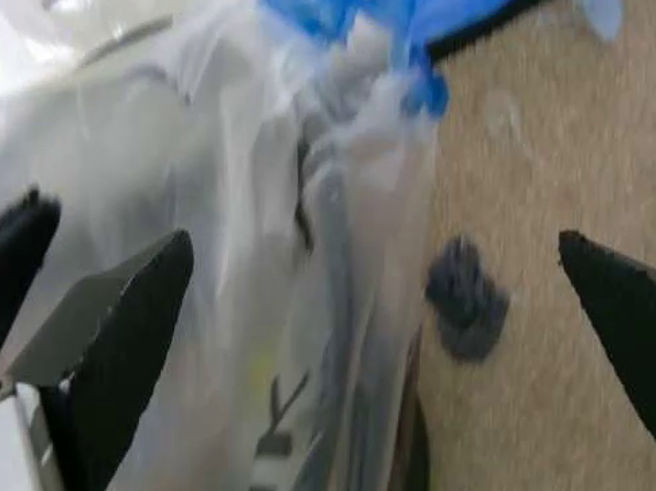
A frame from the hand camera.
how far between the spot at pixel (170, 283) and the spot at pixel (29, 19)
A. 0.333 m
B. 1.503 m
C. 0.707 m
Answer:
A. 0.333 m
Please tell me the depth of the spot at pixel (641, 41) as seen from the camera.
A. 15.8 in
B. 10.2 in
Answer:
A. 15.8 in
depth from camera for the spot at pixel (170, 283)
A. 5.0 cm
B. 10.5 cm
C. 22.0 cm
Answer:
B. 10.5 cm
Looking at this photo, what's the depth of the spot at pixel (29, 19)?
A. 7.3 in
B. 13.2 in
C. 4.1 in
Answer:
B. 13.2 in
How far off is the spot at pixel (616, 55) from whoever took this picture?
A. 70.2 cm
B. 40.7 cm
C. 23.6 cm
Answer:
B. 40.7 cm
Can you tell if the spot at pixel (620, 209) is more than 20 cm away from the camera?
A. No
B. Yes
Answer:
B. Yes
